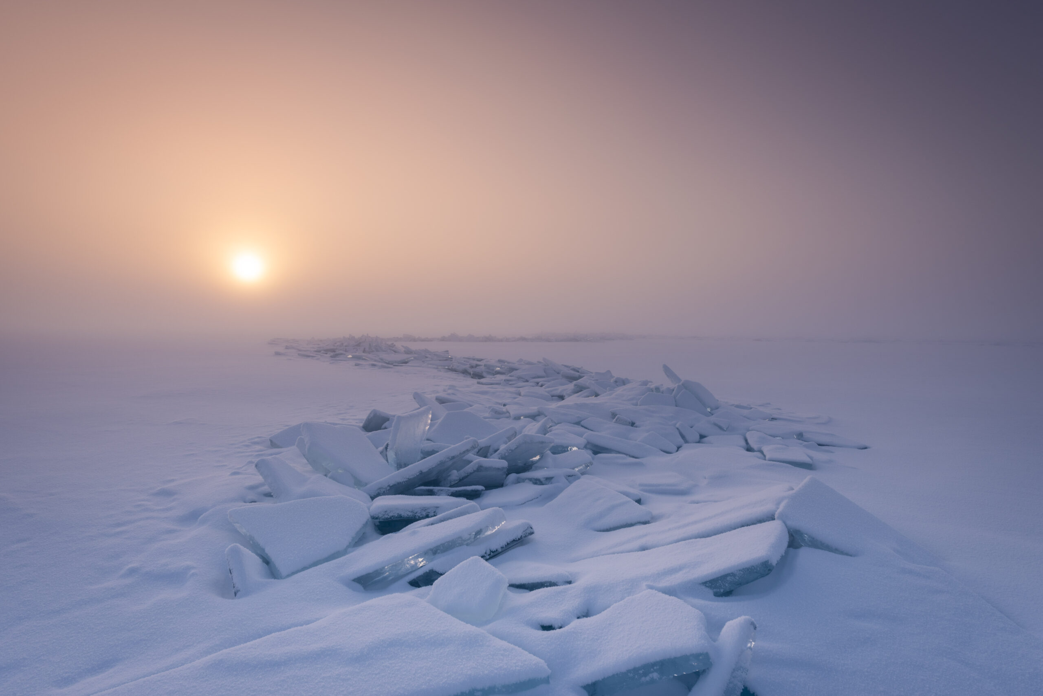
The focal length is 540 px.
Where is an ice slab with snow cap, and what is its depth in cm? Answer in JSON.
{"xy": [300, 530], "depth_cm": 338.3}
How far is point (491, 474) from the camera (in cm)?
484.5
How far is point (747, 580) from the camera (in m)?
2.71
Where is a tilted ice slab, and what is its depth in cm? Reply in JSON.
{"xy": [648, 571], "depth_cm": 284.7}
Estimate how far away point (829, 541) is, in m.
2.96
